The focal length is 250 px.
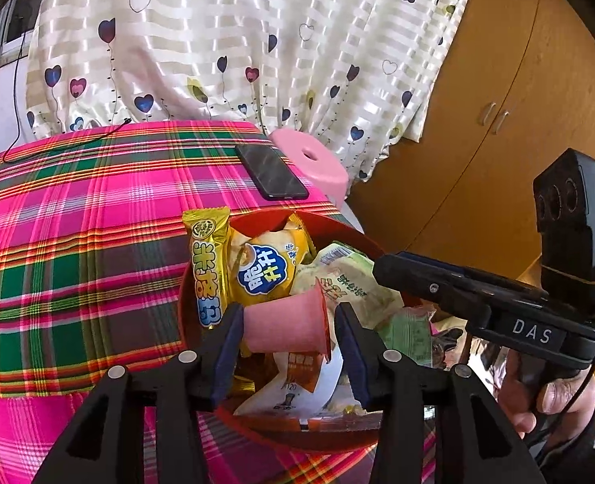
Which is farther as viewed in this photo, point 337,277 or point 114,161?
point 114,161

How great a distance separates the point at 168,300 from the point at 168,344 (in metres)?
0.041

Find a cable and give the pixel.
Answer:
(72, 147)

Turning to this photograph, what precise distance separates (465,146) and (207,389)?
3.087ft

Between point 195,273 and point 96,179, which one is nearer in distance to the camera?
point 195,273

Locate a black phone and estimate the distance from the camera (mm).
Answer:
(271, 173), 377 mm

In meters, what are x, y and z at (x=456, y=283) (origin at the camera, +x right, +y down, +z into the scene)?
(0.079, 0.020, 0.103)

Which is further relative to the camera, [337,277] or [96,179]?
[96,179]

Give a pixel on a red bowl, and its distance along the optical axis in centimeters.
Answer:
[184, 298], 14.2 centimeters

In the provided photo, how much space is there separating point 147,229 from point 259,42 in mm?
556

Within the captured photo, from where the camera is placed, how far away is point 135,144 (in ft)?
1.105

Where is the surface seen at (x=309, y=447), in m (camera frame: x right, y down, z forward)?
(0.009, 0.117, 0.105)

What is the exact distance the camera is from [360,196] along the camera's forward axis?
1.068 meters

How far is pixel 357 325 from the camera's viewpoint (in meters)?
0.096

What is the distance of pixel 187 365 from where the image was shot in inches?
2.71

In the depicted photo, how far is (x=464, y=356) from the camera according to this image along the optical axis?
144 millimetres

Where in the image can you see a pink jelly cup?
(285, 324)

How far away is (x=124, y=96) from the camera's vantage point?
1.316 feet

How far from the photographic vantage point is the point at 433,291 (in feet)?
0.373

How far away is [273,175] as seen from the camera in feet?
1.233

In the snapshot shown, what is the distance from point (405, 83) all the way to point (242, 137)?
0.604 metres
